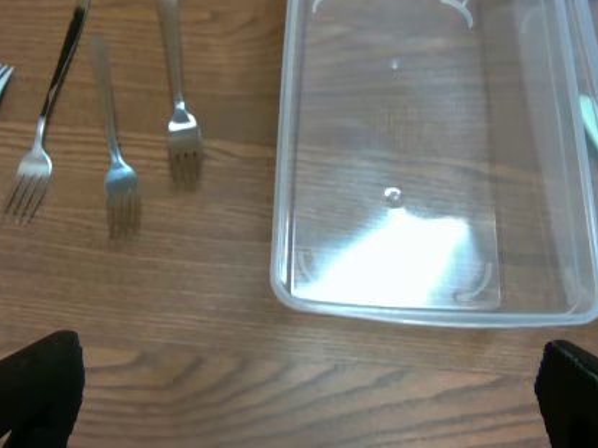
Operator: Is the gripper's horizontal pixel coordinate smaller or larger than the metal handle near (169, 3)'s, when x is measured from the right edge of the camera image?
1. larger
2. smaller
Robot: 2
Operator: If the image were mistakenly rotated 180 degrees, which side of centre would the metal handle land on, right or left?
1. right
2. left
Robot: 1
